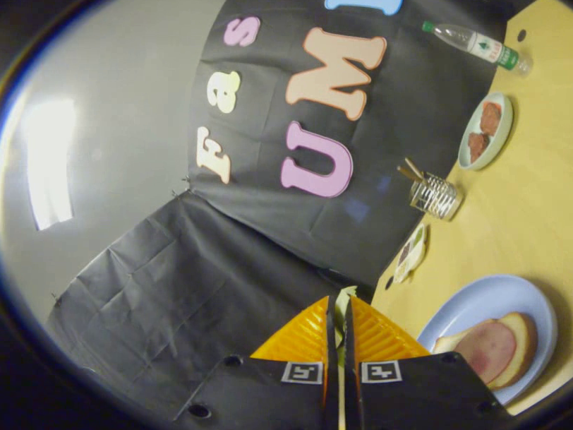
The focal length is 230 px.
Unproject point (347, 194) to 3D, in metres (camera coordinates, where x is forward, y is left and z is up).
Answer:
(0.912, -0.245, 0.096)

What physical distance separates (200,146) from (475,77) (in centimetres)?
140.9

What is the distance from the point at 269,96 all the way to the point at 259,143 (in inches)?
10.11

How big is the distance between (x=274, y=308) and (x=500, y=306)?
0.908 metres

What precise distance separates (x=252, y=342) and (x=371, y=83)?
119.3 centimetres

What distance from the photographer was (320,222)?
41.37 inches

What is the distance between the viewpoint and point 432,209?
1.464 ft

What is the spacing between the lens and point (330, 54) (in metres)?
0.647

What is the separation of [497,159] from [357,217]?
67.2cm

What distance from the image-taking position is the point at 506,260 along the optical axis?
0.614 feet

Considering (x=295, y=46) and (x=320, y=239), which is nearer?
(x=295, y=46)

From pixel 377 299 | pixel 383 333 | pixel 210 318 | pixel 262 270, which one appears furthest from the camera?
pixel 262 270

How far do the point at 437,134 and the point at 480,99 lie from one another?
0.715ft

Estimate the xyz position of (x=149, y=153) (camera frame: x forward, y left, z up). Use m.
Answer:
(1.438, 1.043, 0.485)

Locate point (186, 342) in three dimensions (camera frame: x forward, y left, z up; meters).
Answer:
(0.773, 0.467, -0.600)

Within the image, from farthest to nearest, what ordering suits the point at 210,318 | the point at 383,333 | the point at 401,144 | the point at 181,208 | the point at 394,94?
the point at 181,208
the point at 210,318
the point at 401,144
the point at 394,94
the point at 383,333

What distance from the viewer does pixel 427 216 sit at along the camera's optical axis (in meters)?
0.635

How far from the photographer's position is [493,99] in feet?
0.940

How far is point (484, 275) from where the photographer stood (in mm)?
224

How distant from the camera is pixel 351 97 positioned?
0.701 meters

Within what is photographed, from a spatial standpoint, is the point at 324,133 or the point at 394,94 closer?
the point at 394,94

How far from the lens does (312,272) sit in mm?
1078

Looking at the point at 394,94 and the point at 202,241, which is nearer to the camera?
the point at 394,94
